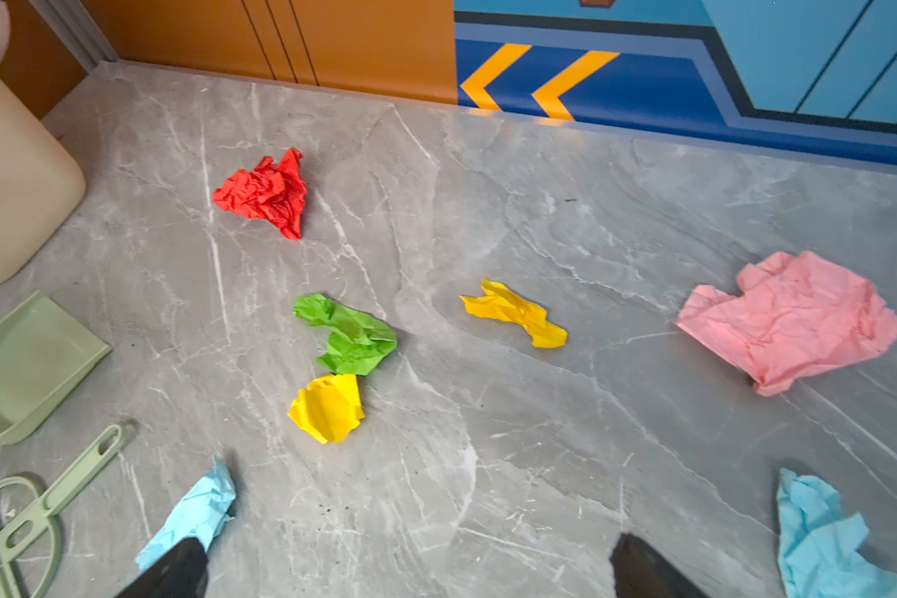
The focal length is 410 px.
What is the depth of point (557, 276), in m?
0.350
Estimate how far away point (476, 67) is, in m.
0.458
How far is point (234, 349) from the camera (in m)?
0.368
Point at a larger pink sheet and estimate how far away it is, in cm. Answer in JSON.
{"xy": [789, 319], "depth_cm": 27.4}
